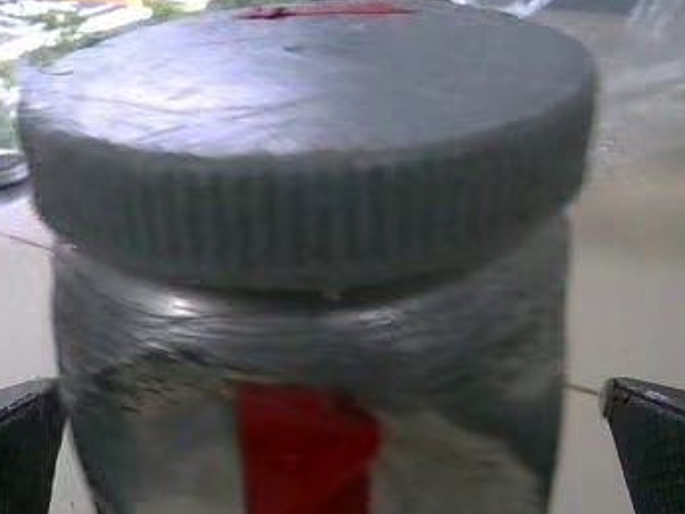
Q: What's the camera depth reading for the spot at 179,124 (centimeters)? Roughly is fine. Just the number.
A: 7
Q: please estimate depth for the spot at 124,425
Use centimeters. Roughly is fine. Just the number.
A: 7
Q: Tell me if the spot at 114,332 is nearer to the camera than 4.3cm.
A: no
